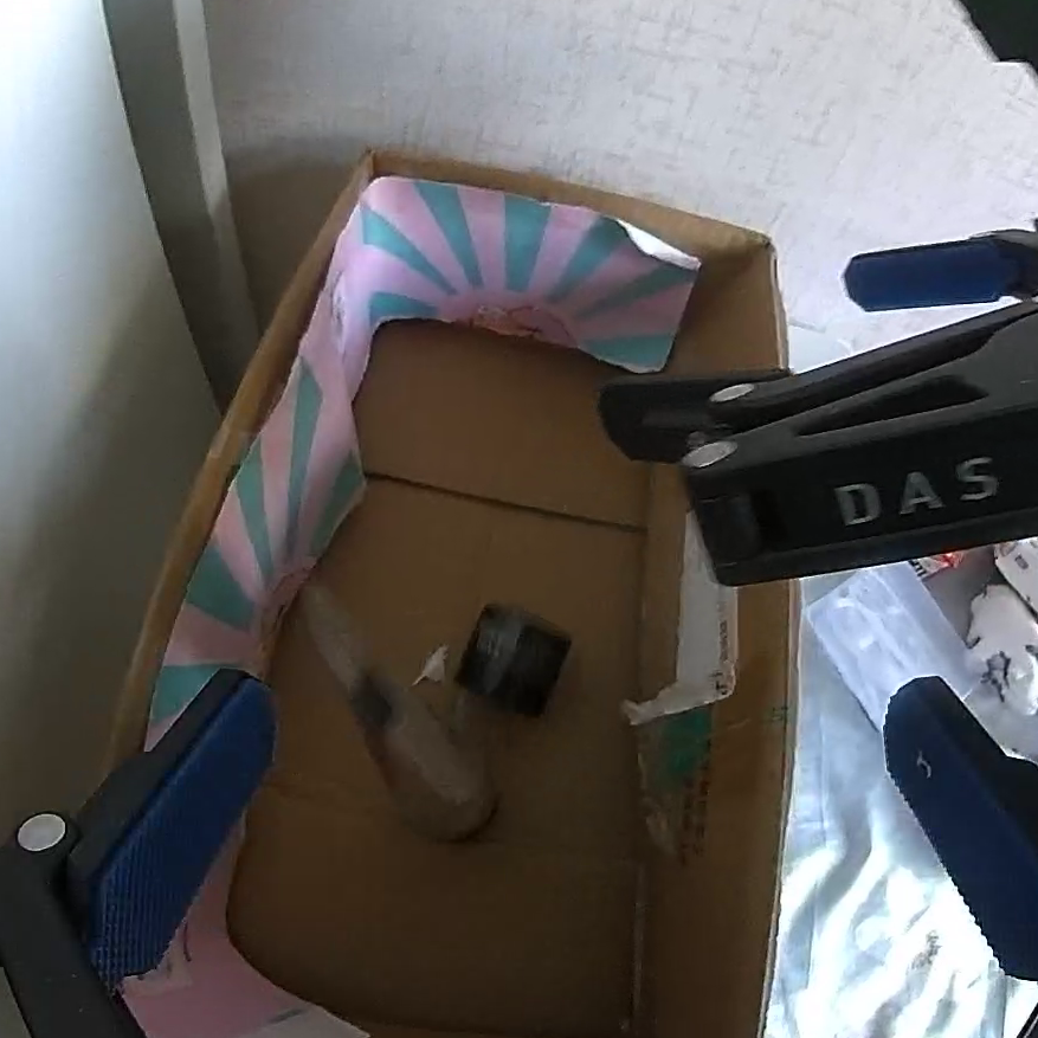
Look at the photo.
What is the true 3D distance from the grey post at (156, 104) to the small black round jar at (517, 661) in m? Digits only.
0.243
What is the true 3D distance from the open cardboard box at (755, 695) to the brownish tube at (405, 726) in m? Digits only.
0.124
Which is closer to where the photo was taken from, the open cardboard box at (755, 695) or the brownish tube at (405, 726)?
open cardboard box
